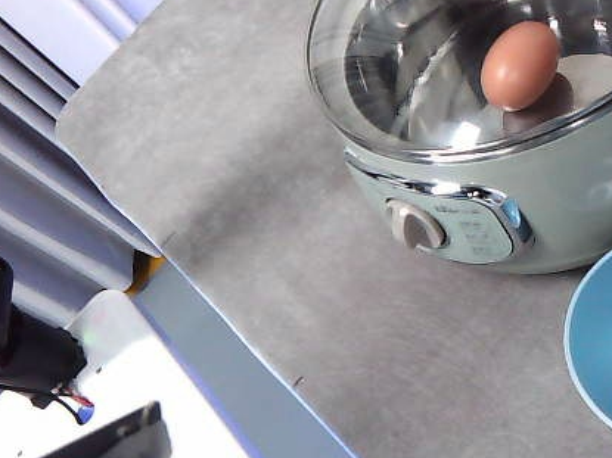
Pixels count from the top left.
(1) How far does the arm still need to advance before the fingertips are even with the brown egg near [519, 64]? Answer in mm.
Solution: 302 mm or so.
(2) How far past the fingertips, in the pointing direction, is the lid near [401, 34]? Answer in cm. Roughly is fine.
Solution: Approx. 36 cm.
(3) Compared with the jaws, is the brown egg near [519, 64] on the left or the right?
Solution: My answer: right.
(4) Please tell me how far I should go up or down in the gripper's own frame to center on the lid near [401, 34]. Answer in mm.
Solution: It's 71 mm up in the gripper's frame.
